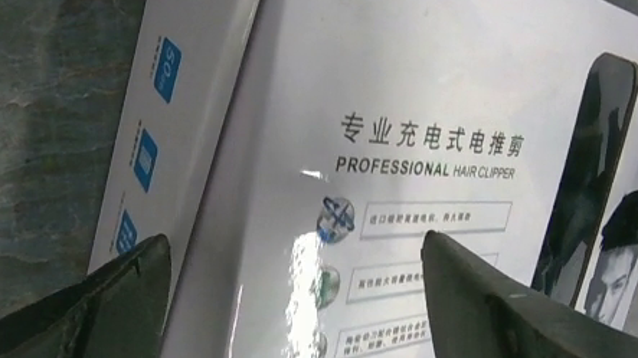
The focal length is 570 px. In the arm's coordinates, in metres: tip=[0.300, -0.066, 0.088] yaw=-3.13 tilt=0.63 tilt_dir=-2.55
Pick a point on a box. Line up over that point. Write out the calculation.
Box: at (401, 99)
Going straight down, the gripper lands at: (295, 243)
Error right in the picture ≈ 0.038 m
Error up in the picture ≈ 0.030 m
Picture right, in the arm's axes = (cos(yaw), sin(yaw)) = (cos(-3.13), sin(-3.13)) = (-1.000, -0.012)
Picture up, in the arm's axes = (-sin(yaw), cos(yaw)) = (0.012, -1.000)
Move = error right × picture right + error up × picture up = 0.038 × (-1.000, -0.012) + 0.030 × (0.012, -1.000) = (-0.038, -0.030) m
New position = tip + move = (0.300, -0.066) + (-0.038, -0.030) = (0.262, -0.096) m
Distance to move = √((-0.038)² + (-0.030)²) = 0.048 m
Already lined up (within 0.02 m)? 0.048 ≥ 0.02, so no
